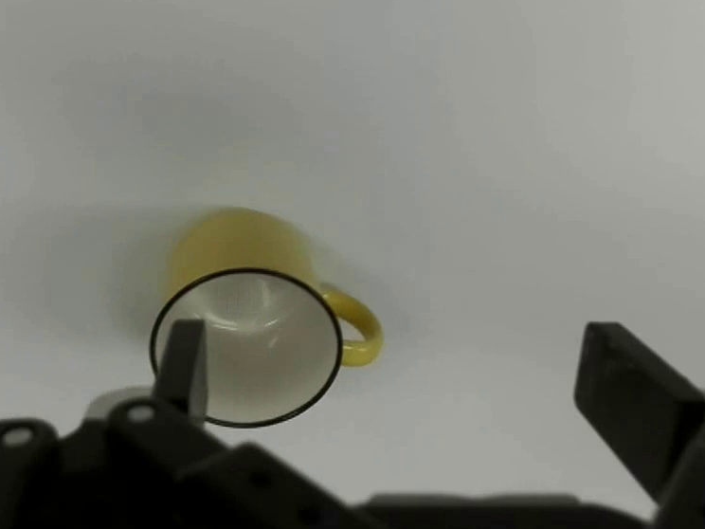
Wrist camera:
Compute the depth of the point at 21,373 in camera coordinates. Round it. 42 cm
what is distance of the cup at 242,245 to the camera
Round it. 36 cm
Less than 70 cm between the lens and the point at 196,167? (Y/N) Y
